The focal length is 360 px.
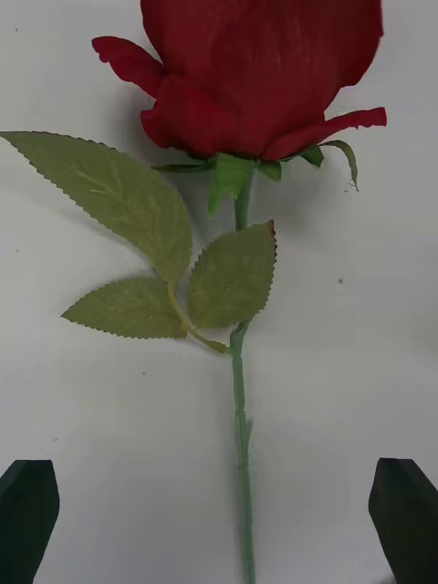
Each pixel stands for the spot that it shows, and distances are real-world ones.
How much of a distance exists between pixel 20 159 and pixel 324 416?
19.7cm

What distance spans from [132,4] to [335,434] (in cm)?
23.0

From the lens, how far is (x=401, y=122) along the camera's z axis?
16.5 cm

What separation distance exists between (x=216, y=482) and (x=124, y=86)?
0.673 feet

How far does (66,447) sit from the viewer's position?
18.6 centimetres

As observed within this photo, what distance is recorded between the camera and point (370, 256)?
0.18 m

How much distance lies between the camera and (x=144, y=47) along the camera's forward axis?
14.5cm

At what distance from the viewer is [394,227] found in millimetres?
177

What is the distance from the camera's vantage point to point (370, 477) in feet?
0.70

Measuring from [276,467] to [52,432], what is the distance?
0.12m

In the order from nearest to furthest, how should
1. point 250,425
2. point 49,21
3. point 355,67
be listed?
point 355,67
point 49,21
point 250,425

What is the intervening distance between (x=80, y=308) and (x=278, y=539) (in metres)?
0.18

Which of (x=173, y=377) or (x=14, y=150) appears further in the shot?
(x=173, y=377)

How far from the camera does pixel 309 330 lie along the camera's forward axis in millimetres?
185

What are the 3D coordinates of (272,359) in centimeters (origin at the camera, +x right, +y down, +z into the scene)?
(2.9, 3.5, 18.7)

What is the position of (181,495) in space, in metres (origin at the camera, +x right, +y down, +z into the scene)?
(-0.020, 0.115, 0.201)

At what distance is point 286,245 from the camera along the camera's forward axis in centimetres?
17.3

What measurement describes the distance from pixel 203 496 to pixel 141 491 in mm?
35

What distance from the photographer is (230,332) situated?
0.591 feet

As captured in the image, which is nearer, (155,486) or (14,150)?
(14,150)

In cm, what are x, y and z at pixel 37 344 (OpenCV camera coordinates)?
(-8.6, 2.5, 17.1)

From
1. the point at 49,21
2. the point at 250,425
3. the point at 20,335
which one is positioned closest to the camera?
the point at 49,21
